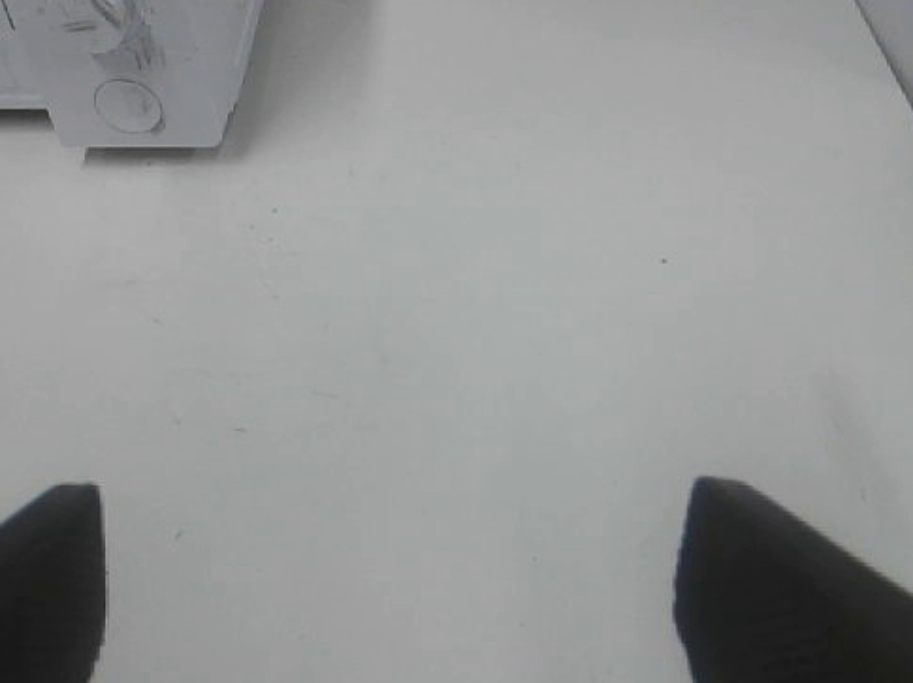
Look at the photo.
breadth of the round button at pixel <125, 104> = 3.5 centimeters.
